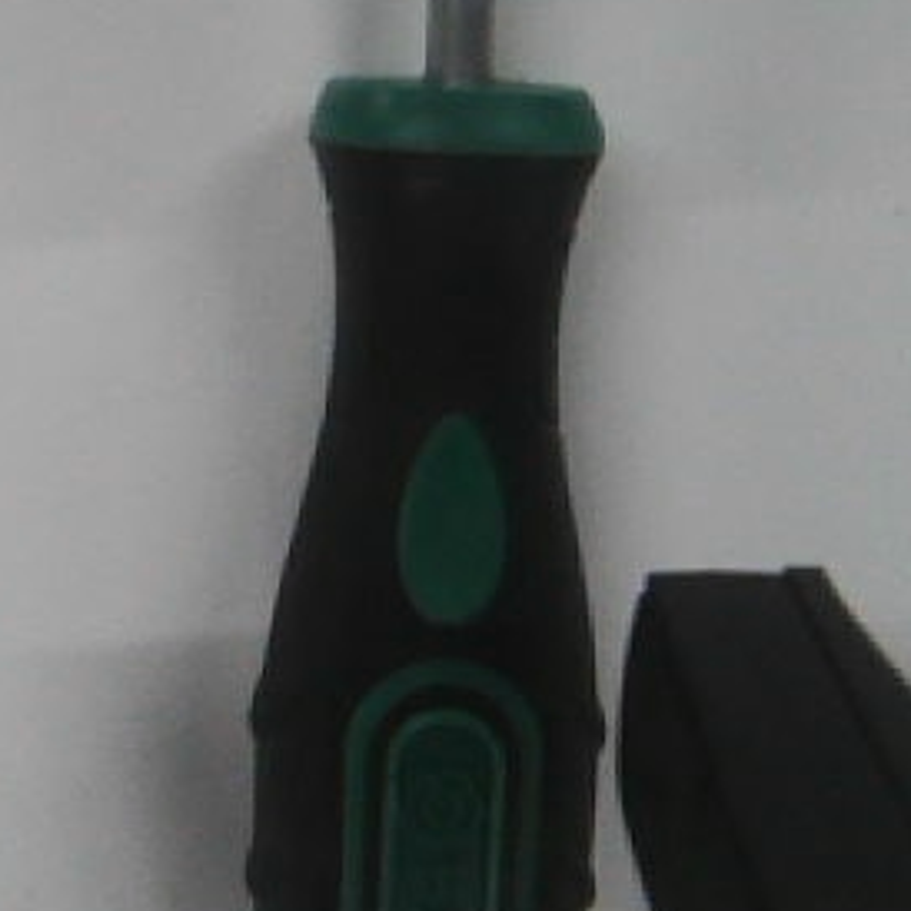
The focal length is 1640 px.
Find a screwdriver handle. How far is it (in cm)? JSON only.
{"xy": [427, 716], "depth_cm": 14.3}
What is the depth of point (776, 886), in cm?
7.7
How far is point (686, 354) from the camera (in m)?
0.165
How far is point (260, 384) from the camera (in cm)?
16.4
